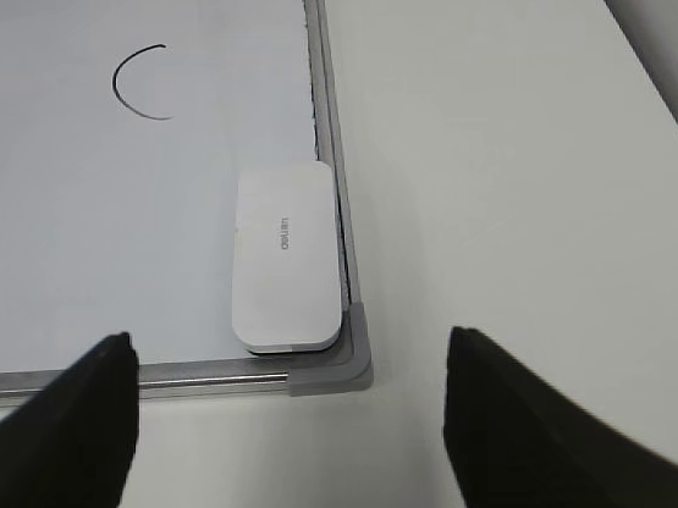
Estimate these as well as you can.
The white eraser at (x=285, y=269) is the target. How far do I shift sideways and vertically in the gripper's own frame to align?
right 0.1 cm, down 8.1 cm
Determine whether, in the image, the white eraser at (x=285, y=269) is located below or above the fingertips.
above
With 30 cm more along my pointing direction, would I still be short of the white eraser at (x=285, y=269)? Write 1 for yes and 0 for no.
0
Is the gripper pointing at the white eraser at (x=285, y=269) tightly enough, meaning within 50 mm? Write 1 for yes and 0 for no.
0
